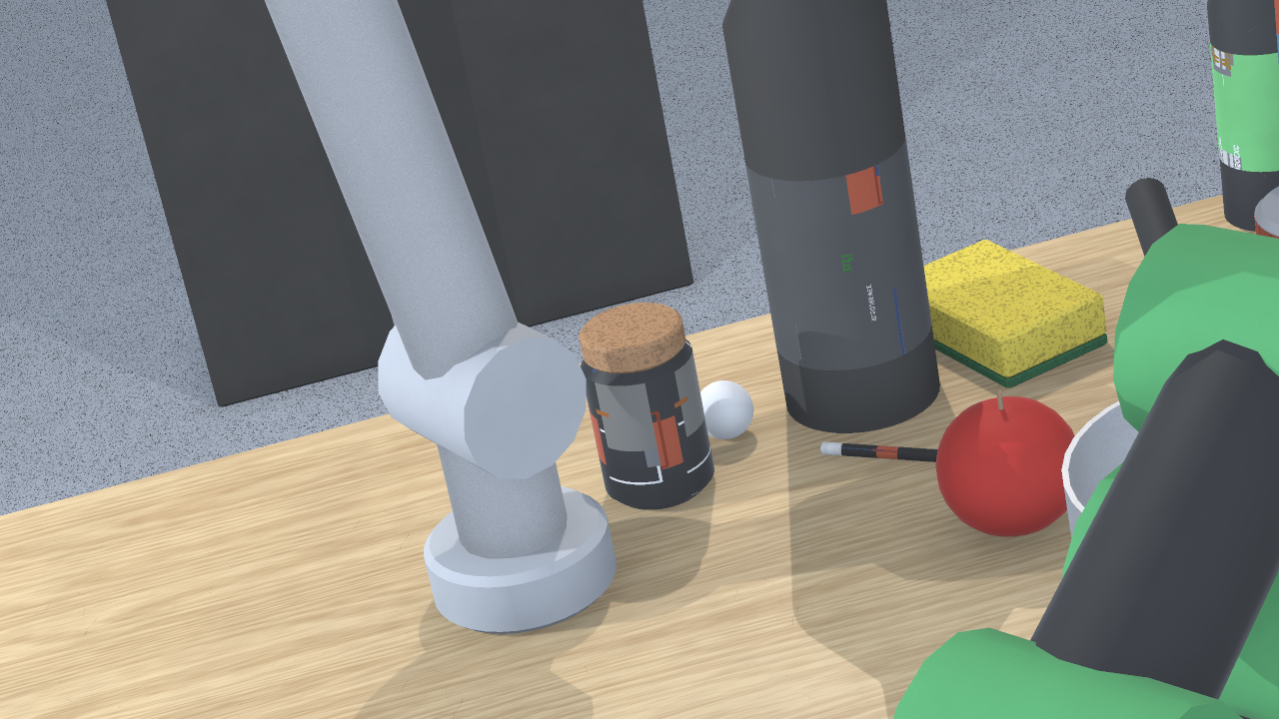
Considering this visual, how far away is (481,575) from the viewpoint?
139.6 centimetres

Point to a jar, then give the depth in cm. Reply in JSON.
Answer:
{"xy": [645, 405], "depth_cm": 145.7}

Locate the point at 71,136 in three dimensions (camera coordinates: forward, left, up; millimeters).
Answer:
(4056, 835, 328)

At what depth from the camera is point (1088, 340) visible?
1561 mm

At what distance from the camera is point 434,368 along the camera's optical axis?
4.454 feet

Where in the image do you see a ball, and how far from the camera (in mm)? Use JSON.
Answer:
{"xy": [726, 409], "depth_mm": 1528}

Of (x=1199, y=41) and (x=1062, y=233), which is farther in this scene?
(x=1199, y=41)

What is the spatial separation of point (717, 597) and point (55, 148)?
110.20 inches

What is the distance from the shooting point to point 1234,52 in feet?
5.291

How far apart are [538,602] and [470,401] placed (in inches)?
4.76

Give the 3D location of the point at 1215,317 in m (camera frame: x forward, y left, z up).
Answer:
(0.976, -0.204, 0.015)

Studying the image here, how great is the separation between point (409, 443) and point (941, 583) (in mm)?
371

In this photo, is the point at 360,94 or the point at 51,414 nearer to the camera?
the point at 360,94

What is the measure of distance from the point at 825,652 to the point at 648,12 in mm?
2832

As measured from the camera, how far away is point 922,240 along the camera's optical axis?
325.6cm

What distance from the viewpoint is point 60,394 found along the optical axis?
328.8 centimetres

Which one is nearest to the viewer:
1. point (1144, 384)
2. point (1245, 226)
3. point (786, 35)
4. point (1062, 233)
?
point (1144, 384)

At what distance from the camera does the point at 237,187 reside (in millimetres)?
3073

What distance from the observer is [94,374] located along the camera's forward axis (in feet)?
10.894
